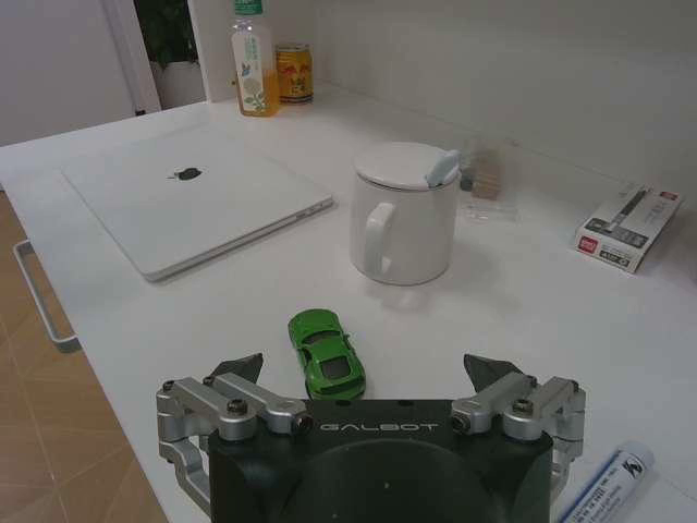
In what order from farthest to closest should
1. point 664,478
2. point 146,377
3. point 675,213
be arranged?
1. point 675,213
2. point 146,377
3. point 664,478

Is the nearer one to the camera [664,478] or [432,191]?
[664,478]

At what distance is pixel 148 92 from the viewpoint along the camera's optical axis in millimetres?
2064

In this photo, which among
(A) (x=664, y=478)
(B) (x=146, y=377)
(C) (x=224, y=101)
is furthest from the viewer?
(C) (x=224, y=101)

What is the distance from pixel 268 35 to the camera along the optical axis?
2.109 ft

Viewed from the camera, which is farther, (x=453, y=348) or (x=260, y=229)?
(x=260, y=229)

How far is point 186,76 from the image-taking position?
217.9 centimetres

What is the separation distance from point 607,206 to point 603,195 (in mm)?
76

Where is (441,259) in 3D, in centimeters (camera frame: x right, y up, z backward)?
(8.3, 0.5, -36.3)

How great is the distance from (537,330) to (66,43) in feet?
7.146

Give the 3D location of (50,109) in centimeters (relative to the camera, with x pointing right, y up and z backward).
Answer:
(-128.5, 68.5, -185.4)

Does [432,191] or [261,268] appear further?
[261,268]

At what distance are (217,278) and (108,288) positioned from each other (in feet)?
0.300

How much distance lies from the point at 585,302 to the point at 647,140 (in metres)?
0.258

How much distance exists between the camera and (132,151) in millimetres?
568

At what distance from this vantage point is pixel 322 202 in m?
0.460

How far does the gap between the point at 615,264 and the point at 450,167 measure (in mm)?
206

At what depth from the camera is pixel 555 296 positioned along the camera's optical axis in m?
0.355

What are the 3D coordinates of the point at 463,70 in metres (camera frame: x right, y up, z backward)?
(0.174, 0.283, -0.615)

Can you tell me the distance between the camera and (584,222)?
404 millimetres

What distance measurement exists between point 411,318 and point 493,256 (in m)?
0.118

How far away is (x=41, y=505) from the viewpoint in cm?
95.5

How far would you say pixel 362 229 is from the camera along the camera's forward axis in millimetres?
352
